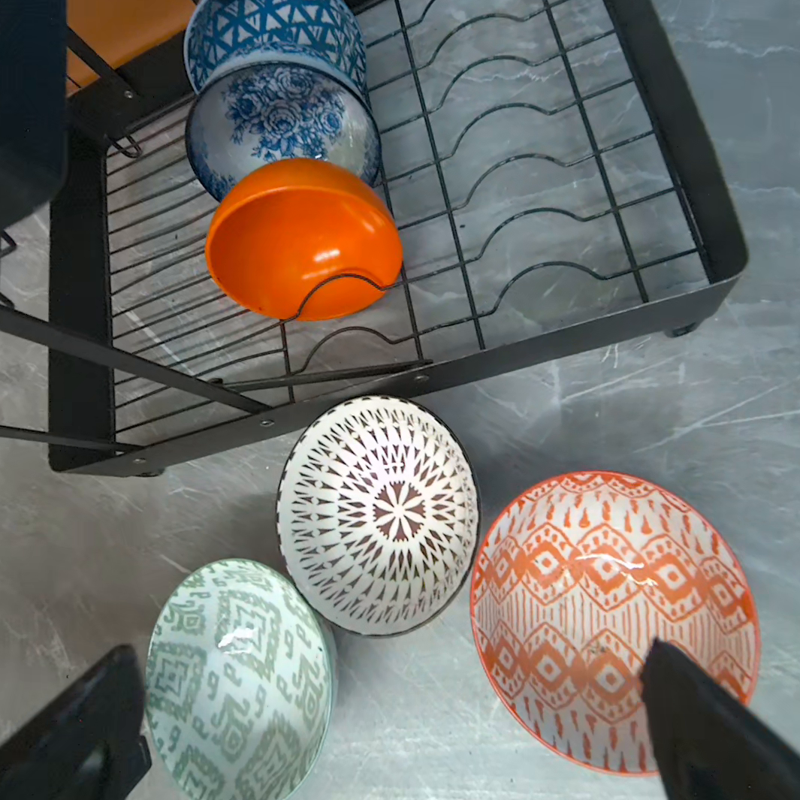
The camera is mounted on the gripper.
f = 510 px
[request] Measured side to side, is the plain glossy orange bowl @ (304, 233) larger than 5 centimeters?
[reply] yes
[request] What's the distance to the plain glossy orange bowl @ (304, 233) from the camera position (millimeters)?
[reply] 311
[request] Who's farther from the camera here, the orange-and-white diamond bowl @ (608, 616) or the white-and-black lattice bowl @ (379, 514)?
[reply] white-and-black lattice bowl
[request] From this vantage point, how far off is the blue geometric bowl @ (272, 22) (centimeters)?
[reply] 28.7
